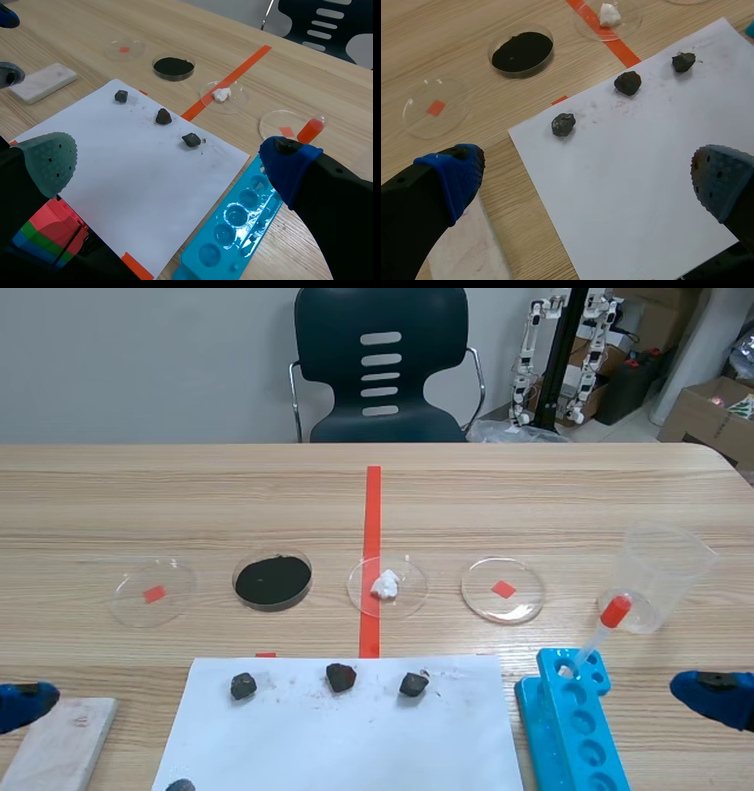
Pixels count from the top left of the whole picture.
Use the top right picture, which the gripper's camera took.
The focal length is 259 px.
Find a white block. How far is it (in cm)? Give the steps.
Pixel: (467, 252)
Opposite edges: (430, 269), (498, 241)
Apparent size = √((498 - 430)² + (269 - 241)²) = 74 px
Real size ≈ 6.4 cm
Distance = focal length · real size / apparent size = 259 · 6.4 / 74 = 22.4 cm
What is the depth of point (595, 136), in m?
0.28
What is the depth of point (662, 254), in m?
0.22
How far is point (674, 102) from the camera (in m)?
0.28
